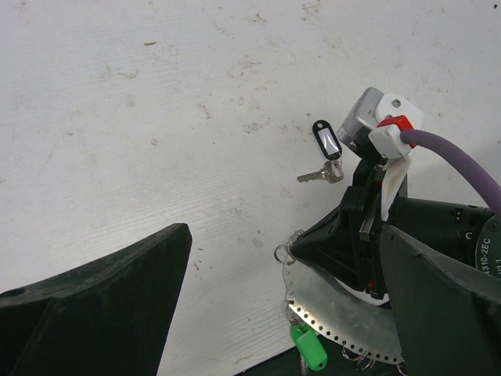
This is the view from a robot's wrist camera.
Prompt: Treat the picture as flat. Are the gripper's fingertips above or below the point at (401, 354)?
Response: above

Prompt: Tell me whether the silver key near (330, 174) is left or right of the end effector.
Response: right

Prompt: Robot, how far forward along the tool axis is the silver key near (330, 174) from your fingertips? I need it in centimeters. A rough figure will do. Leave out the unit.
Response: 17

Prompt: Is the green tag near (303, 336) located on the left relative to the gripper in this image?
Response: no

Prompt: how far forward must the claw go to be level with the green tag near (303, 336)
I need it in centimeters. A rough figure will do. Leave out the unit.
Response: 2

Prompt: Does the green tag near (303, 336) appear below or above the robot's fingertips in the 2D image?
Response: below

